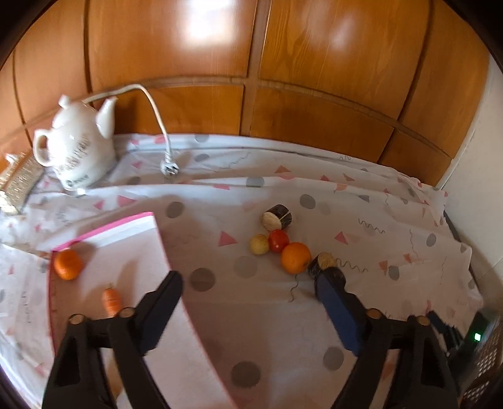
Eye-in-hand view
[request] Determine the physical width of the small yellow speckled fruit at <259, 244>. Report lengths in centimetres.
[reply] 2.4 cm
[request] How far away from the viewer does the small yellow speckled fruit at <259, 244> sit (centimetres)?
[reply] 23.9 cm
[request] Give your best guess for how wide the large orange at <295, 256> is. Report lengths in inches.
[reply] 1.5 in
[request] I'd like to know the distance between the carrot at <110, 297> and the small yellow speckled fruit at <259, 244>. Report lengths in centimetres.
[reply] 19.1 cm
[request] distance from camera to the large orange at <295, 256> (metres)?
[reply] 0.221 m
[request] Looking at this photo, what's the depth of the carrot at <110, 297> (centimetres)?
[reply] 15.9 cm
